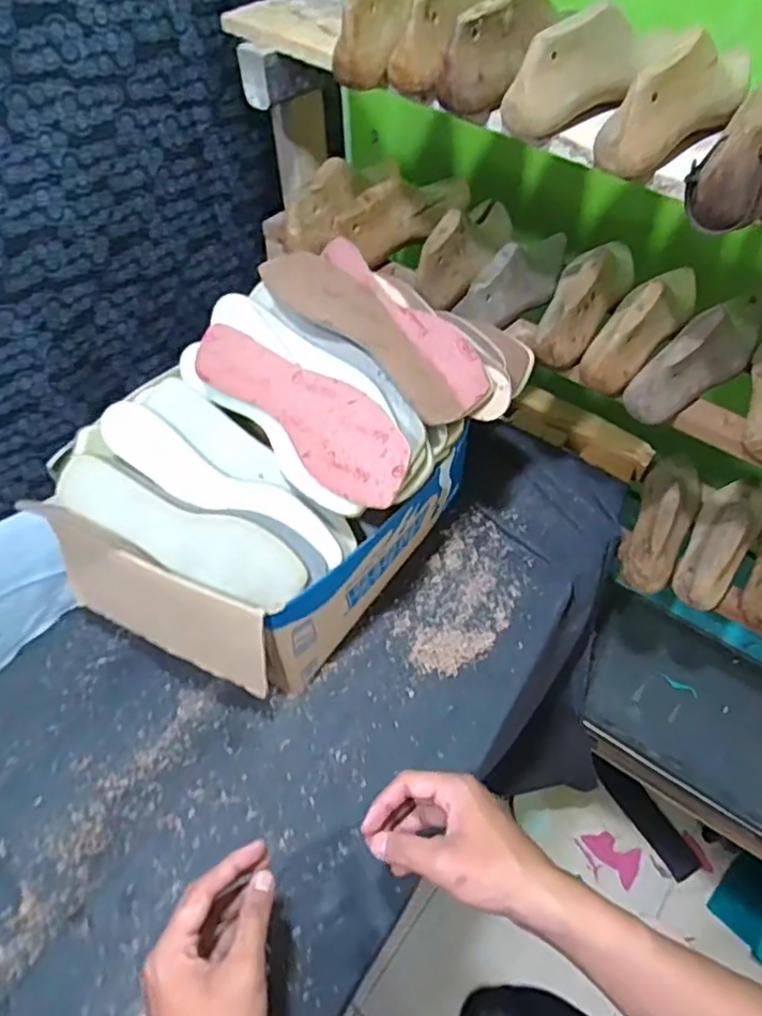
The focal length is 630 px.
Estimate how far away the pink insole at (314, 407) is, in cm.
57.7
